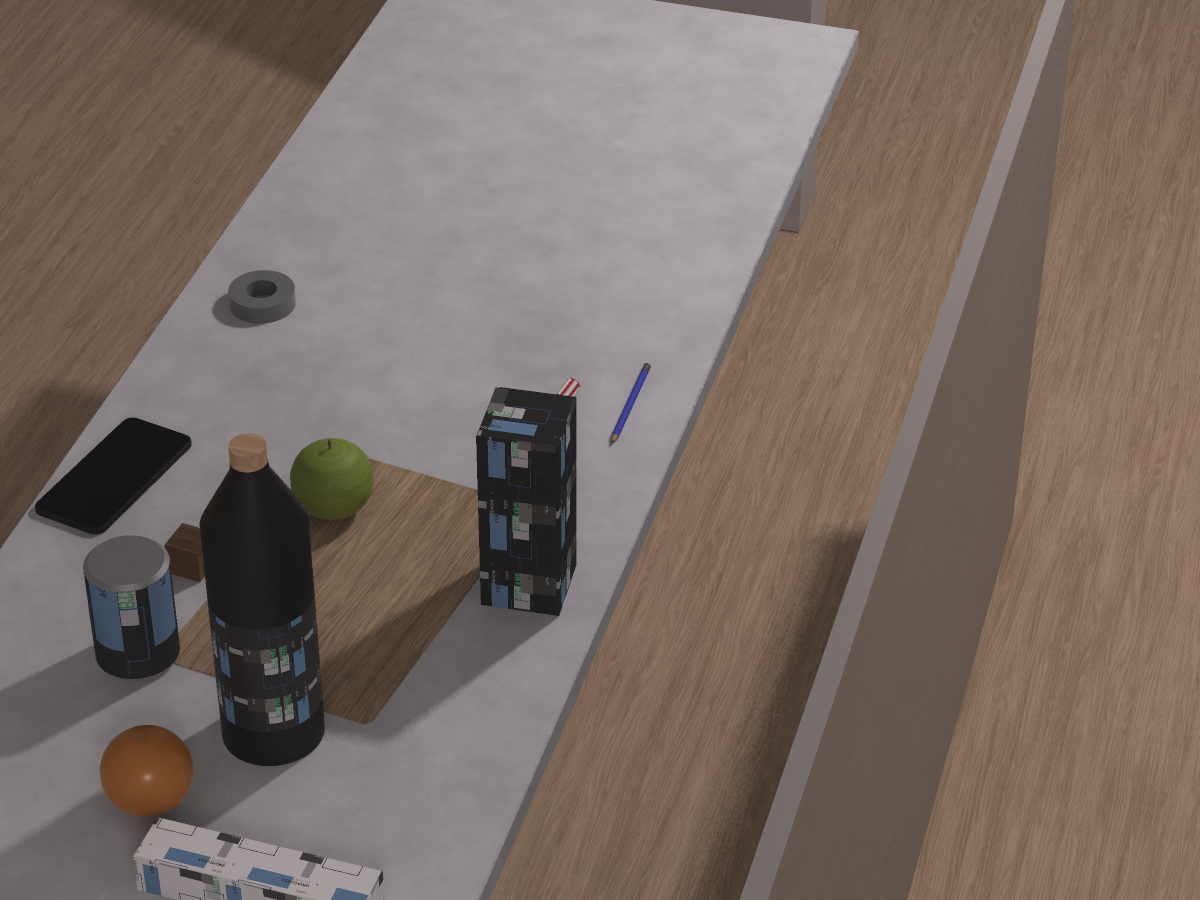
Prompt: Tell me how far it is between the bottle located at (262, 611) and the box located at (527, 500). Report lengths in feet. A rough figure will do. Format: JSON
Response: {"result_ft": 1}

